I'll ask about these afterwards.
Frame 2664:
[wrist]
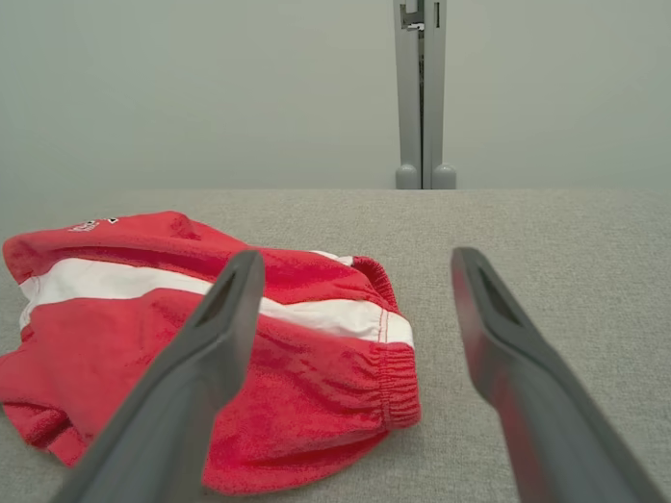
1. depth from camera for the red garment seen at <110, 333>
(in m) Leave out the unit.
0.26
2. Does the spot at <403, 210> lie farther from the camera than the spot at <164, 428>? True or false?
True
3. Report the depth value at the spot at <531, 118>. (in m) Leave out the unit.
0.76
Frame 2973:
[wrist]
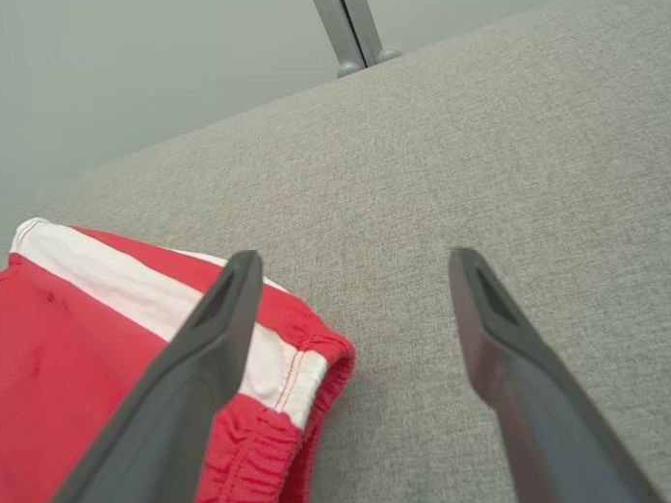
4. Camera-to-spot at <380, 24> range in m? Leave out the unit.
0.71
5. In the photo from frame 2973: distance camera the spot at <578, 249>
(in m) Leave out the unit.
0.20
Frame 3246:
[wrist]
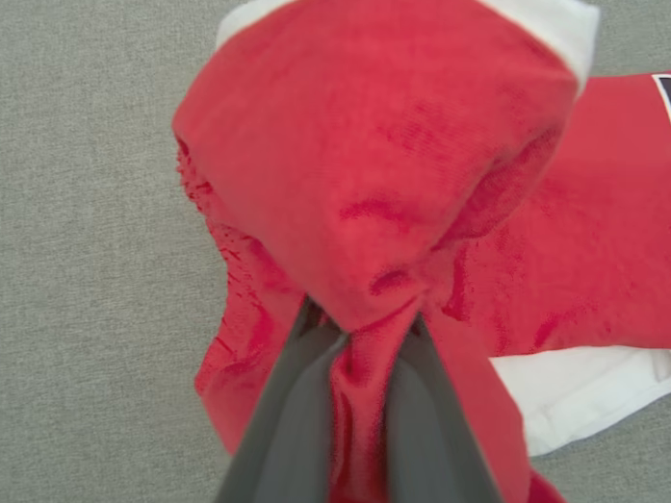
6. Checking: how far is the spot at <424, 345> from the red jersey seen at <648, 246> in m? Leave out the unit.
0.18
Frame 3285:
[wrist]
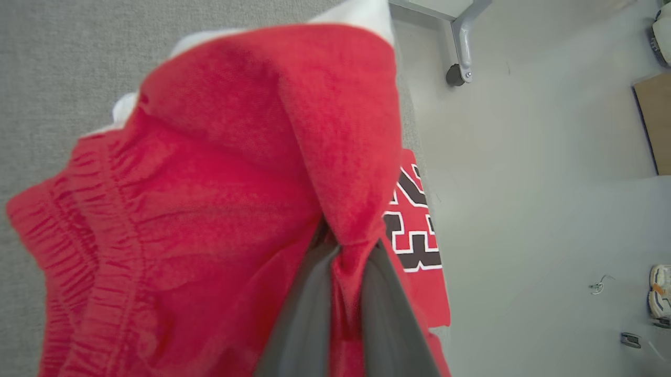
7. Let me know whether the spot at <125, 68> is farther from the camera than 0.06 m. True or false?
True
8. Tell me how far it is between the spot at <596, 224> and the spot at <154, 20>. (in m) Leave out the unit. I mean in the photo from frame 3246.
0.26
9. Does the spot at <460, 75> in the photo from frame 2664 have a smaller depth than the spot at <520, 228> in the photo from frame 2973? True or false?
False
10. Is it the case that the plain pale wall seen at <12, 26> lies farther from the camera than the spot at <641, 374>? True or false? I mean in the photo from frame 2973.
True
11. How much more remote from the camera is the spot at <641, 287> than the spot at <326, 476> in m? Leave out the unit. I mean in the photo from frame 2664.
0.09
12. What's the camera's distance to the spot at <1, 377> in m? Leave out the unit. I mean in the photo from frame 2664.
0.29
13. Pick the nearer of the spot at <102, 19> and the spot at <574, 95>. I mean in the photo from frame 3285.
spot at <102, 19>
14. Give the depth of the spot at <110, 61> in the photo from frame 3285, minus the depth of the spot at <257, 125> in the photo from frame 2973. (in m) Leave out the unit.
-0.26
